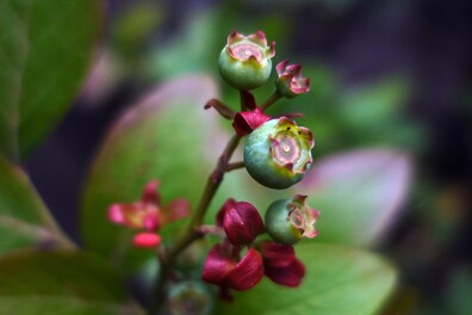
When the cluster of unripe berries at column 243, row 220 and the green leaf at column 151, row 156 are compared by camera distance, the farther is the green leaf.
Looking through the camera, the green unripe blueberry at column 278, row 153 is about 120 millimetres away.
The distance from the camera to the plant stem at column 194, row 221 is 134 millimetres.
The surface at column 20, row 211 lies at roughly 160 millimetres from the camera.
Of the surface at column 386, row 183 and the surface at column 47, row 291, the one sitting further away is the surface at column 386, row 183.
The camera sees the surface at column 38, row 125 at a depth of 163 millimetres.
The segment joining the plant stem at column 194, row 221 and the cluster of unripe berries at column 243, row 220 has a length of 10 millimetres.
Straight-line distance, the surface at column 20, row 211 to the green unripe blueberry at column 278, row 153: 55 millimetres.
